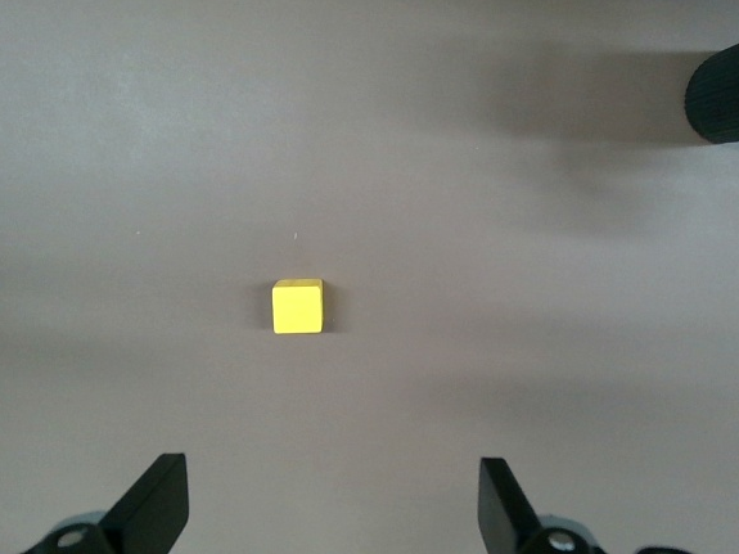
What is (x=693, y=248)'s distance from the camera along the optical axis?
561 millimetres

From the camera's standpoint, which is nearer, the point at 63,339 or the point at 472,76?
the point at 472,76

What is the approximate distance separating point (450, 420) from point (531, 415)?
0.320 feet

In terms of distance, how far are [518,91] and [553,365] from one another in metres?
0.311

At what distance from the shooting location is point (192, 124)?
0.533 metres

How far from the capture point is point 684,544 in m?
0.621

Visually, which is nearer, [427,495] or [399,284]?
[399,284]

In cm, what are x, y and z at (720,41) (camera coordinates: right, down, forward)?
(37.1, -24.9, 52.6)

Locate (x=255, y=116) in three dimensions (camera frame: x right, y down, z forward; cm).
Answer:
(-12.2, -17.1, 53.3)

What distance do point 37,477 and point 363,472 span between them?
1.303 feet

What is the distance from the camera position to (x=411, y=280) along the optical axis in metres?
0.564

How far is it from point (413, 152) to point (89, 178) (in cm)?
35.3

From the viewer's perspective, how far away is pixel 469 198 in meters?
0.549

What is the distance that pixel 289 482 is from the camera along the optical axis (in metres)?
0.602

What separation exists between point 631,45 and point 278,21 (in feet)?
1.220

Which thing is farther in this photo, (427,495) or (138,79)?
(427,495)

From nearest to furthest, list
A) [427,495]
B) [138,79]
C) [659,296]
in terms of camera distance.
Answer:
[138,79]
[659,296]
[427,495]

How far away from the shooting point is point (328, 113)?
533mm

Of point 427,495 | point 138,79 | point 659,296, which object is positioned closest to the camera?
point 138,79

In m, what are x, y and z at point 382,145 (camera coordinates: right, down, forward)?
(0.014, -0.141, 0.539)

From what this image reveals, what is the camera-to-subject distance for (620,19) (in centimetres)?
52.1

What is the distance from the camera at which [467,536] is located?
24.26 inches

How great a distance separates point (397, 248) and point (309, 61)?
0.719ft
